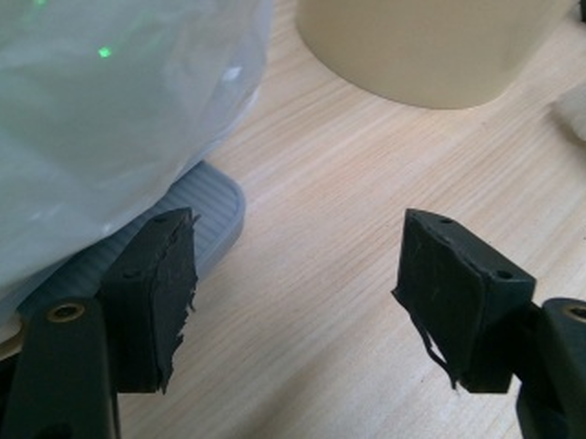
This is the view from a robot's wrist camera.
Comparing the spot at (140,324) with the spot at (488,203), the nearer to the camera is the spot at (140,324).
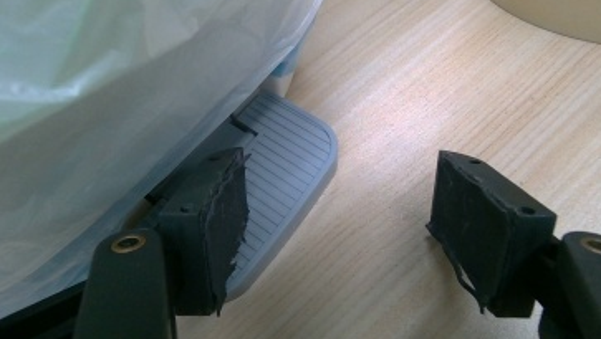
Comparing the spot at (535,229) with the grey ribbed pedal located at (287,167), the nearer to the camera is the spot at (535,229).
